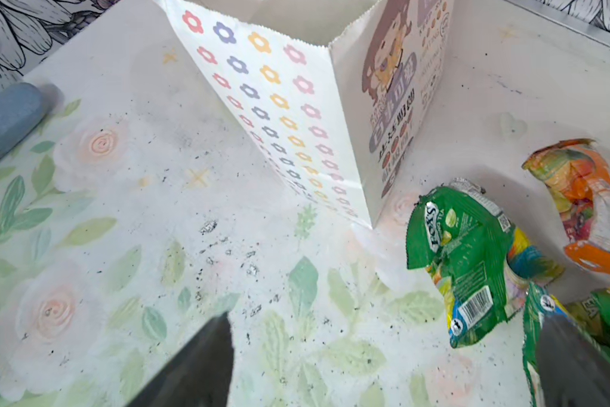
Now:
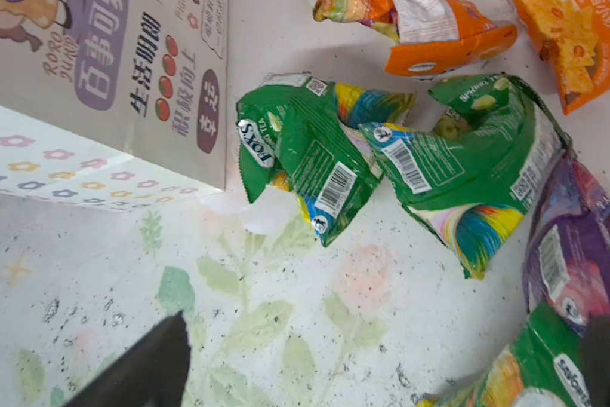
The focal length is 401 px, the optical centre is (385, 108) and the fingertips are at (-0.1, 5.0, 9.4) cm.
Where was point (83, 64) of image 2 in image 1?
[380, 119]
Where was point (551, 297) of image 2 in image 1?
out of view
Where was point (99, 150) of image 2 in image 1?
[351, 174]
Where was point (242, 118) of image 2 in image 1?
[432, 200]
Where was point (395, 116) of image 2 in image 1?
[540, 277]
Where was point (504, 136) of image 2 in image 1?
out of view
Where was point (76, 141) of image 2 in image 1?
[347, 157]
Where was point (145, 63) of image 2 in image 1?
[396, 124]
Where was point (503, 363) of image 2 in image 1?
out of view
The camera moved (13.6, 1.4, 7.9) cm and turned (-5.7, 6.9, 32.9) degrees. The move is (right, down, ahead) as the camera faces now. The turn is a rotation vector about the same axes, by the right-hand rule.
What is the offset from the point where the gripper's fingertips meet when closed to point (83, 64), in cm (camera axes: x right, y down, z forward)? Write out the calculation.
Same point in image 1: (380, 119)
Lens distortion: small
Without the rotation = (380, 119) rotated by (5.7, -6.9, -32.9) degrees = (330, 96)
Parallax in x = 330 − 83 = 247 px
Pixels from centre = 330 − 385 = -55 px
Depth = (focal length × move right − pixels from centre × move ahead) ÷ parallax = (401 × 13.6 − (-55) × 7.9) ÷ 247 = (5453.6 − (-434.5)) ÷ 247 = 5888.1 ÷ 247 = 23.8 cm
Right of the camera = (x − centre x) × depth ÷ focal length = (83 − 385) × 23.8 ÷ 401 = -17.9 cm
Down from the camera = (y − centre y) × depth ÷ focal length = (64 − 108) × 23.8 ÷ 401 = -2.6 cm
Offset = (right, down, depth) − fingertips = (-17.9, -2.6, 23.8) − (-0.1, 5.0, 9.4) = (-17.8, -7.6, 14.4) cm
Between the fingers? no
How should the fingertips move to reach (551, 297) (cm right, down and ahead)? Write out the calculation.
Same point in image 1: out of view, so can't triangulate
Depth ≈ 19.7 cm
Right of the camera ≈ 8.2 cm
Down from the camera ≈ 8.6 cm
Offset = (right, down, depth) − fingertips = (8.2, 8.6, 19.7) − (-0.1, 5.0, 9.4) = (8.3, 3.6, 10.3) cm
Between the fingers? no
